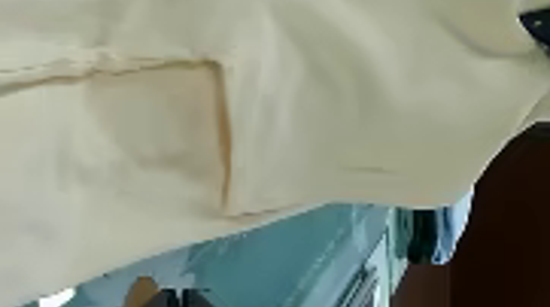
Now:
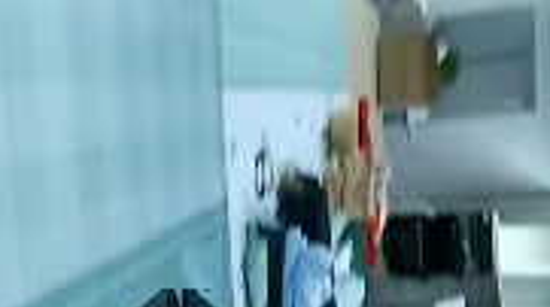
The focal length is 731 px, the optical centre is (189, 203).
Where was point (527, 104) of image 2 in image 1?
out of view
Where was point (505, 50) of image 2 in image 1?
out of view
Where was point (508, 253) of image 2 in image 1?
out of view
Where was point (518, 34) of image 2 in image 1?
out of view
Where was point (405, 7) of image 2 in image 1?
out of view
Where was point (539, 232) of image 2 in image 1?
out of view
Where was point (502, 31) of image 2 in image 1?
out of view
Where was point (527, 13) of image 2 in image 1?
out of view
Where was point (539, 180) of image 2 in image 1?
out of view
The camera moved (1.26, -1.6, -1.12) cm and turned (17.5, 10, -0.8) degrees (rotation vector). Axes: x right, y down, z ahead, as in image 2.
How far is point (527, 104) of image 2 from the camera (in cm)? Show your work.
In image 1: out of view, so can't triangulate
Depth by eye: about 479.6 cm
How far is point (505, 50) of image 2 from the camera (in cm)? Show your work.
In image 1: out of view, so can't triangulate
Depth by eye: about 476.2 cm
